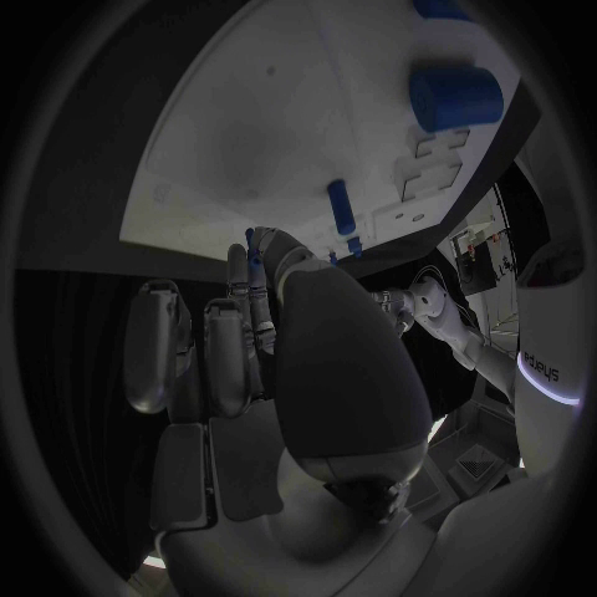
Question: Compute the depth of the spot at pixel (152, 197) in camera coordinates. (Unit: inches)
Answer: 3.8 inches

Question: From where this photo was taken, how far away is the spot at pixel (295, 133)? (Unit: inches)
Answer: 3.2 inches

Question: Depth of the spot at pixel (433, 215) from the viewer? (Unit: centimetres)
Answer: 22.9 centimetres

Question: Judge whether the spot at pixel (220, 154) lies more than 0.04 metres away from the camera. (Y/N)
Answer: Y

